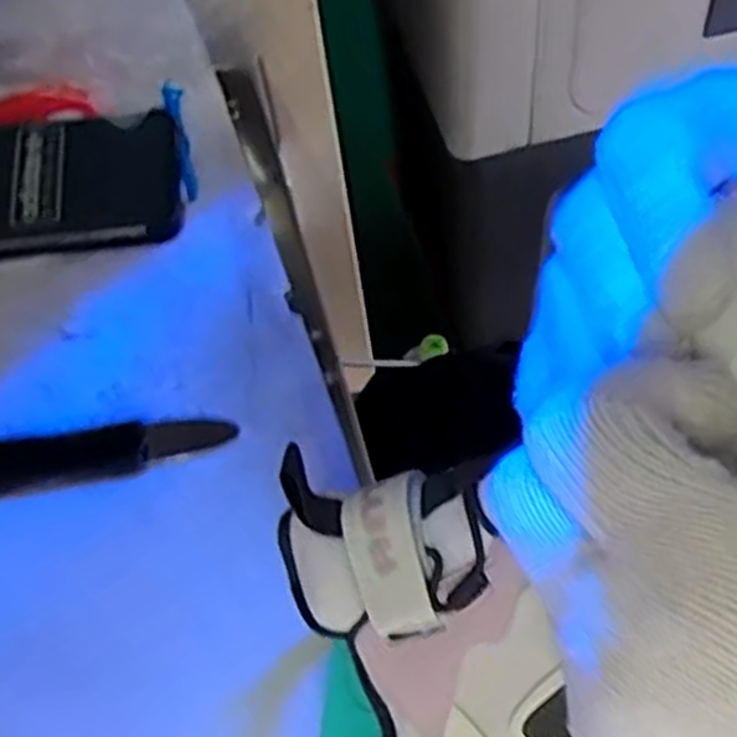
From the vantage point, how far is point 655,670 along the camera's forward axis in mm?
166

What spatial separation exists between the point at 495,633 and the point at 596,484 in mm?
95

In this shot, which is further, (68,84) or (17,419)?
(68,84)

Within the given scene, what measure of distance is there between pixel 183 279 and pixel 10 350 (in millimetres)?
82

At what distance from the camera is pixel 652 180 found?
218 millimetres

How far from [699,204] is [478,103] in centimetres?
59.8

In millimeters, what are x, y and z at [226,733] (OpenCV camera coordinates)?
(-50, 132, 339)

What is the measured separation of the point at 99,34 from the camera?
47.7cm

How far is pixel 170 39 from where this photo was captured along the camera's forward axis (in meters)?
0.485

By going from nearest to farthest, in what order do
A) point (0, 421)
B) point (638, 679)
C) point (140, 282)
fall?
1. point (638, 679)
2. point (0, 421)
3. point (140, 282)

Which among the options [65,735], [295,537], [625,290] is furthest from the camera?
[65,735]

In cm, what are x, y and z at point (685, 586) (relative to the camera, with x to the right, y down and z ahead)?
(6.0, 4.1, 16.6)

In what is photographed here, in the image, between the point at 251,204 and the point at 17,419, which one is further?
the point at 251,204

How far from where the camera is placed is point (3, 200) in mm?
467

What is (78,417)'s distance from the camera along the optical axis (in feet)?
1.380

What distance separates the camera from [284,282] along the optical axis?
453mm

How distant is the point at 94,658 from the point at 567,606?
0.234 m

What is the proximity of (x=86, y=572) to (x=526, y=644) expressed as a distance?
200mm

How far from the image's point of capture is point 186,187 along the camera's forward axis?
1.576 feet

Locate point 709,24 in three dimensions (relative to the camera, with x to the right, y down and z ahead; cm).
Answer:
(29.0, -29.2, 75.9)

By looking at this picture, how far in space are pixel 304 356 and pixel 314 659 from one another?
0.457ft

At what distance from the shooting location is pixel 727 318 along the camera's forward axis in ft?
0.702

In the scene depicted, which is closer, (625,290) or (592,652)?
(592,652)
